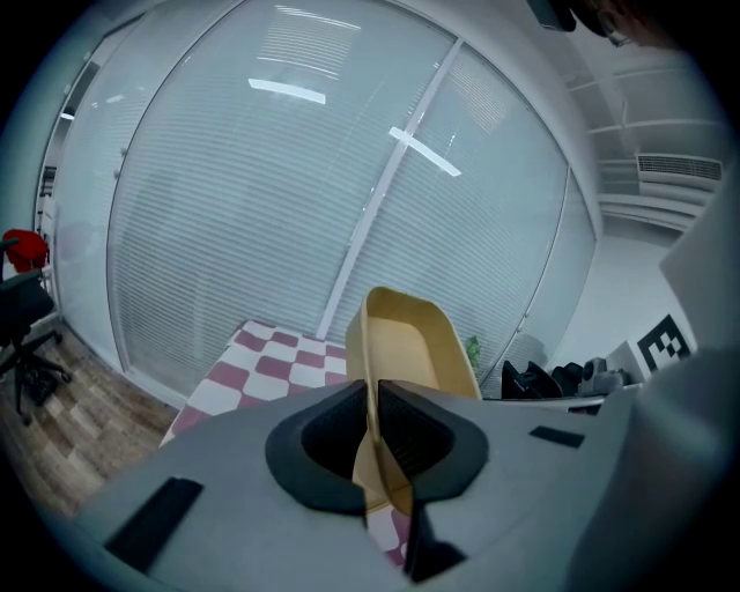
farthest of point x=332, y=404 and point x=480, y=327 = point x=480, y=327
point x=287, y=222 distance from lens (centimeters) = 48.2
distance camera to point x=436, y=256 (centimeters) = 63.7
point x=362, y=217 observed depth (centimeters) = 51.5
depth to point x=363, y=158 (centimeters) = 47.1
